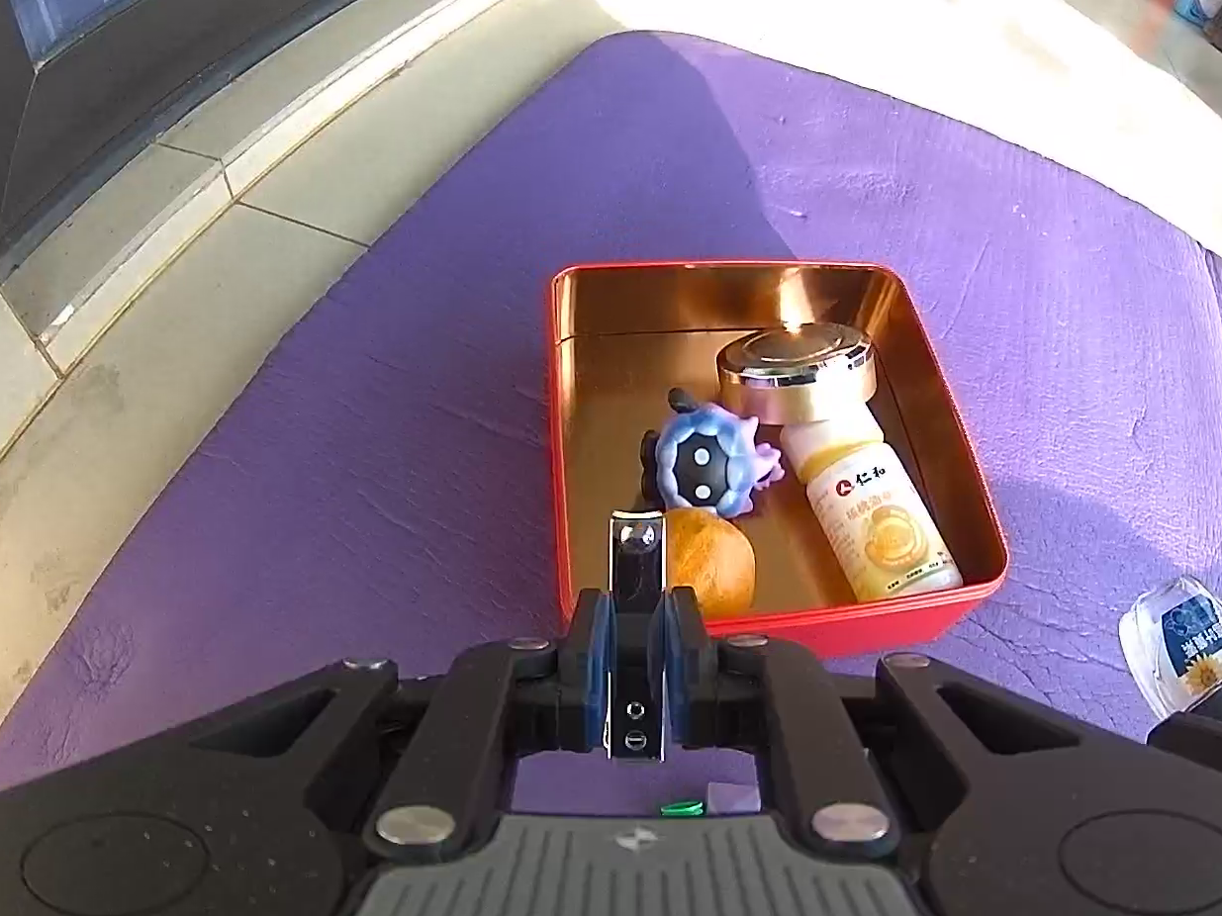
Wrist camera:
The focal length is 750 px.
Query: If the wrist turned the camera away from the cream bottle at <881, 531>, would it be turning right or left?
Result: Left.
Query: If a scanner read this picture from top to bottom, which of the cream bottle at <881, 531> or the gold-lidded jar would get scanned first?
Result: The gold-lidded jar.
